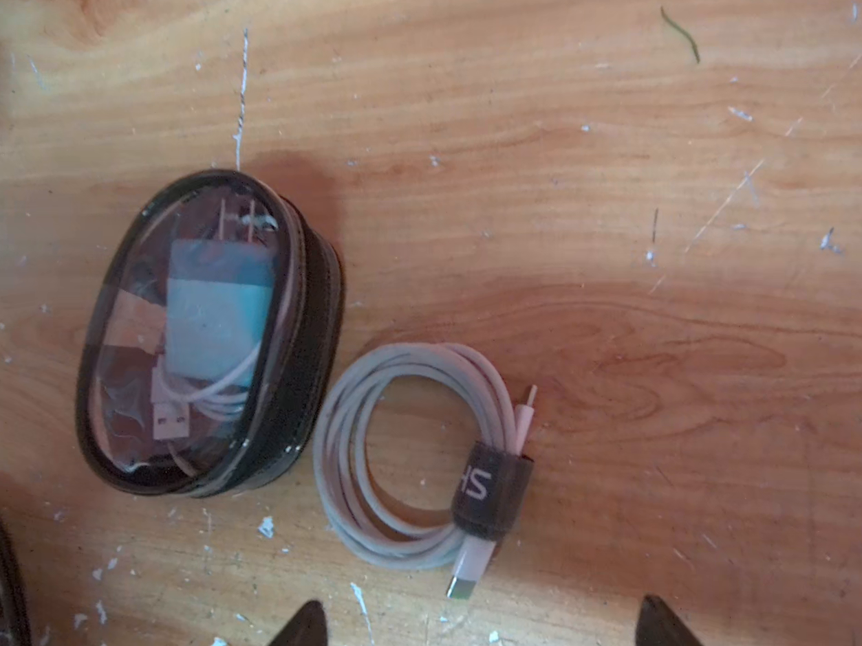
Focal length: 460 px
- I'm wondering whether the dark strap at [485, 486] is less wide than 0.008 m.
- No.
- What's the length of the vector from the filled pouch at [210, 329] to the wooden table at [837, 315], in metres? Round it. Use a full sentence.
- The wooden table at [837, 315] lies at a distance from the filled pouch at [210, 329] of about 0.20 m.
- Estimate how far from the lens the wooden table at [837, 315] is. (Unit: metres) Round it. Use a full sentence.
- The wooden table at [837, 315] sits 0.14 m from the camera.
